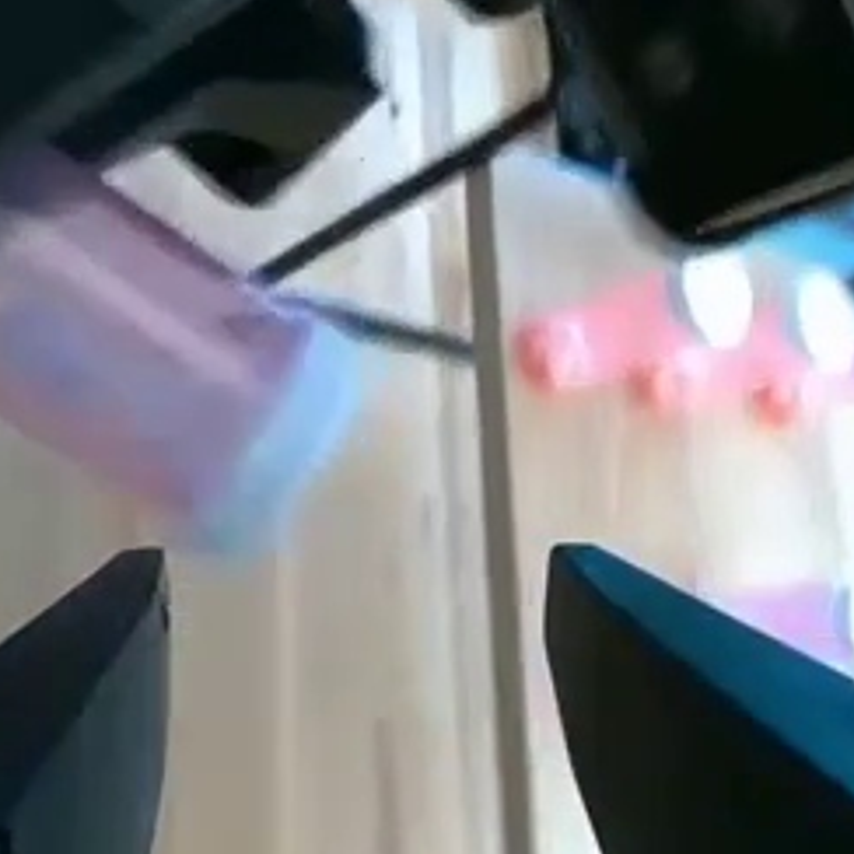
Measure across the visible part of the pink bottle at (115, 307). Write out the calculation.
Actual span ≈ 2.6 cm
Edges: (31, 434), (169, 228)
Span in the image = √((169 − 31)² + (434 − 228)²) = 248 px
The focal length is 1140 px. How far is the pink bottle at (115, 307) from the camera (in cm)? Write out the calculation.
Depth = focal length × actual span / span in the image = 1140 × 2.6 / 248 = 12.0 cm
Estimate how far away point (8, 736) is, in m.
0.068
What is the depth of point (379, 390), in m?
0.501
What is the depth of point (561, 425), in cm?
33.9
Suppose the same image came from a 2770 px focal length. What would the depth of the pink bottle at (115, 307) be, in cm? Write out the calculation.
Depth = focal length × actual span / span in the image = 2770 × 2.6 / 248 = 29.0 cm
